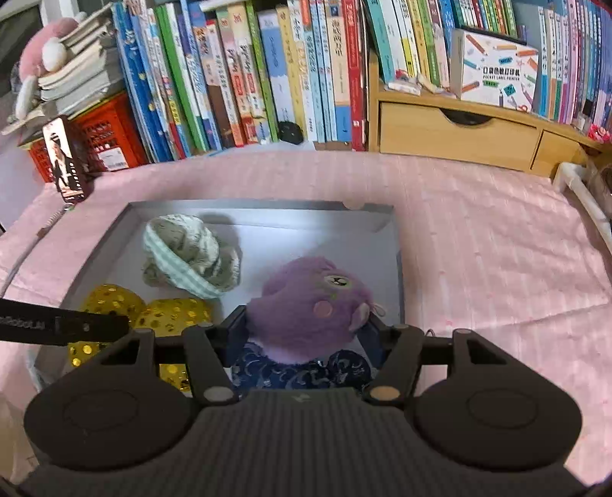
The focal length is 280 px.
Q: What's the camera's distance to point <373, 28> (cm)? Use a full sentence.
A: The distance between the lens and point <373, 28> is 27.8 cm.
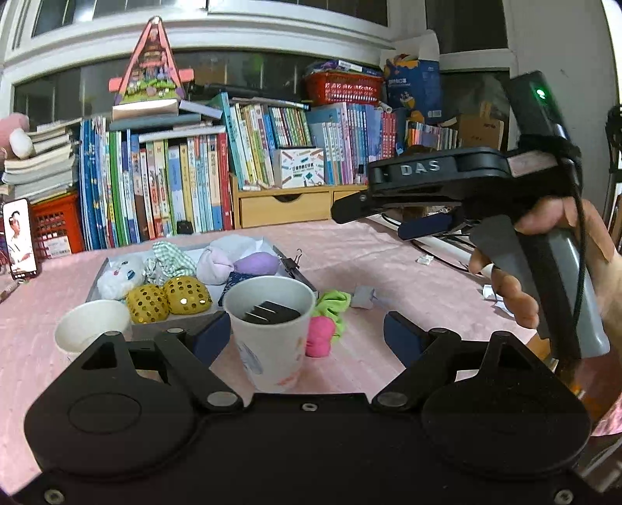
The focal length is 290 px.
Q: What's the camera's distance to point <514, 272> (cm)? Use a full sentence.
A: The distance between the lens and point <514, 272> is 14.3 cm.
